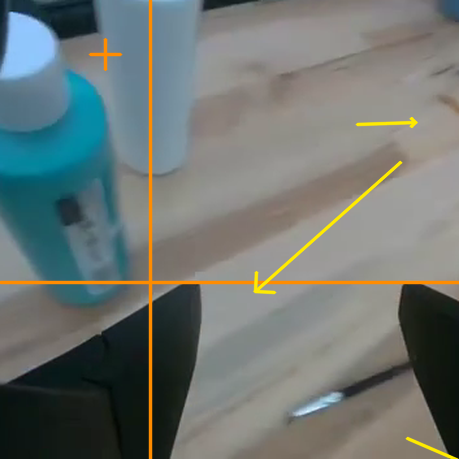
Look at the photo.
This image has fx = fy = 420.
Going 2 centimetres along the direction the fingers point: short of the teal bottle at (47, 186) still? yep
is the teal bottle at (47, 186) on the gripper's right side nope
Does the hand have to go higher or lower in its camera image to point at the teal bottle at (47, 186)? up
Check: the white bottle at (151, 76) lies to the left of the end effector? yep
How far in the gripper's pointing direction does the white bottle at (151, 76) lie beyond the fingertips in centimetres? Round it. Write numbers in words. thirteen centimetres
